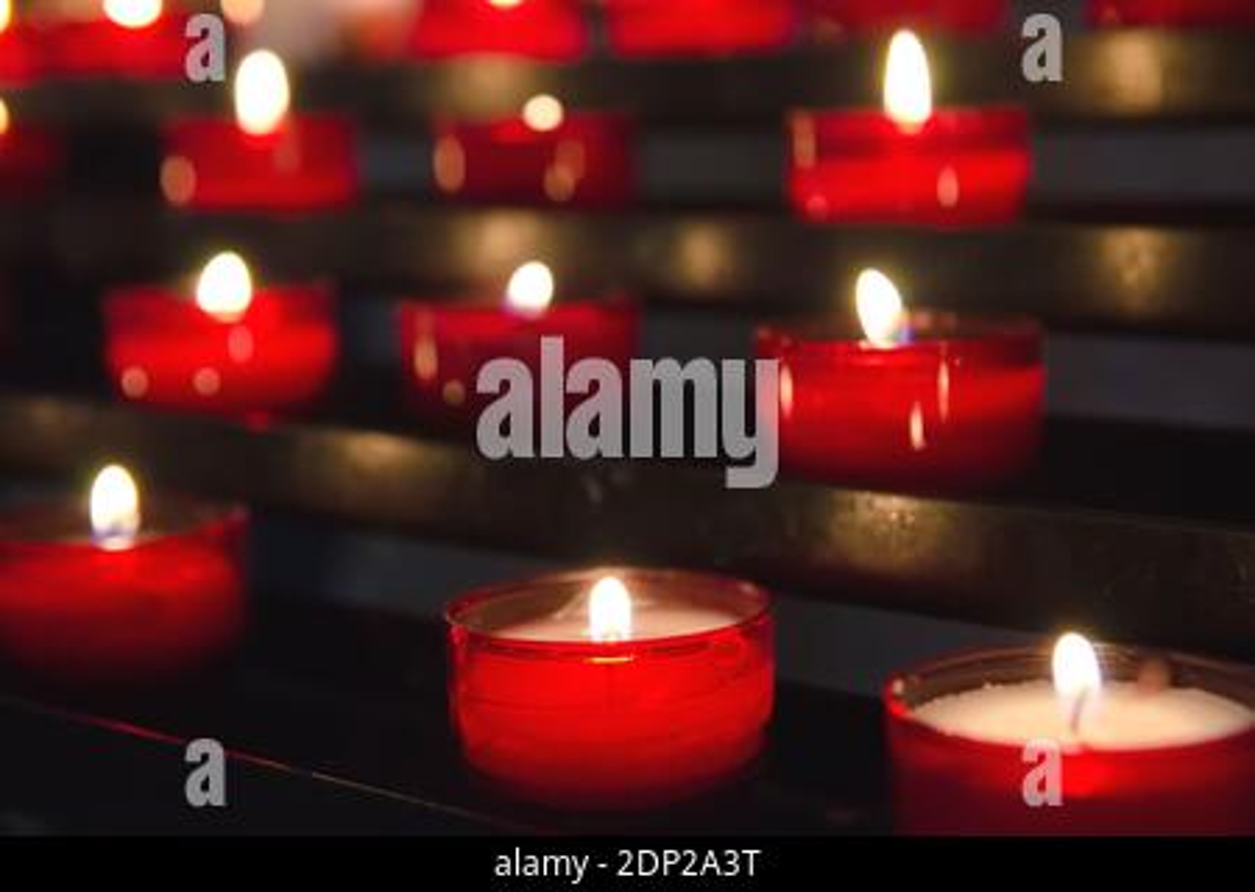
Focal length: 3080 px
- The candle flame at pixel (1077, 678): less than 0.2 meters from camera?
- No
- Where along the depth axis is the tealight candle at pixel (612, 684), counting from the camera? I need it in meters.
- 0.486 meters
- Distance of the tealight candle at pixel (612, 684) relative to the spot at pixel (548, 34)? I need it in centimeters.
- 24.1 centimeters
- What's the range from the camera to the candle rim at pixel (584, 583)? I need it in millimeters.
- 531 millimeters
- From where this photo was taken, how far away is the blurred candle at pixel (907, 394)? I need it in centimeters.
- 51.9 centimeters
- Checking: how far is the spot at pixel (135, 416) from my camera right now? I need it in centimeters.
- 63.0 centimeters
